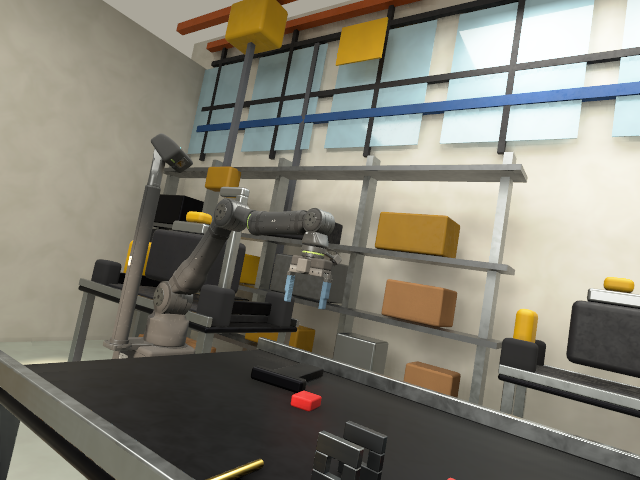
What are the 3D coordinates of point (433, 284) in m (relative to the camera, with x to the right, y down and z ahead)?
(0.971, 0.381, 3.510)

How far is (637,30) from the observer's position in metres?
2.95

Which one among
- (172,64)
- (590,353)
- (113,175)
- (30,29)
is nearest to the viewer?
(590,353)

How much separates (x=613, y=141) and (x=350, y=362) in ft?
8.27

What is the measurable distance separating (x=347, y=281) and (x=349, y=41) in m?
2.38

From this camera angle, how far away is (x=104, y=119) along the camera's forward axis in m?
4.72

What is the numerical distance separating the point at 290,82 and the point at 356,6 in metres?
1.07

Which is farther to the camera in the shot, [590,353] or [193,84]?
[193,84]

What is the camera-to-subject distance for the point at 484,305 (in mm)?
2804

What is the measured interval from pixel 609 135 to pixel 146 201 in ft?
10.47

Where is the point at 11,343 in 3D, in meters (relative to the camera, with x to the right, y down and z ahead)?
(-3.099, 1.040, 4.123)

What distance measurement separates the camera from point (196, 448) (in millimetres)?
746

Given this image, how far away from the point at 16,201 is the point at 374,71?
382.1cm

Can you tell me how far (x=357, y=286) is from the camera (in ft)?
11.45

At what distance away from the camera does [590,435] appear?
2.75 metres

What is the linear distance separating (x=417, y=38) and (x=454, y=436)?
383.3cm

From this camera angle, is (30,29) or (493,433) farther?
(30,29)

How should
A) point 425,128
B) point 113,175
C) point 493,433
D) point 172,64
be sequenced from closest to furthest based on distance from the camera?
point 493,433, point 425,128, point 113,175, point 172,64

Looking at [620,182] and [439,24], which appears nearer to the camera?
[620,182]

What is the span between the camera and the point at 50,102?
13.966 feet

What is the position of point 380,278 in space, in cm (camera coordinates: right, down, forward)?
(55.9, 35.6, 379.3)

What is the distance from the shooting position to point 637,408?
1.92 metres

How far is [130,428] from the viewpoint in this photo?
779mm
